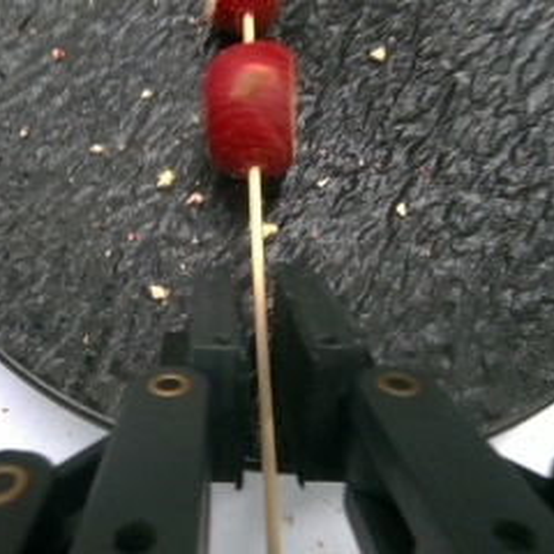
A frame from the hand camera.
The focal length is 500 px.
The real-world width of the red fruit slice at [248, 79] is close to 1.8 cm.
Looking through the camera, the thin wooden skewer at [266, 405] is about 8.9 cm away.
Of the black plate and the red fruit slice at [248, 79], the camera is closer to the red fruit slice.
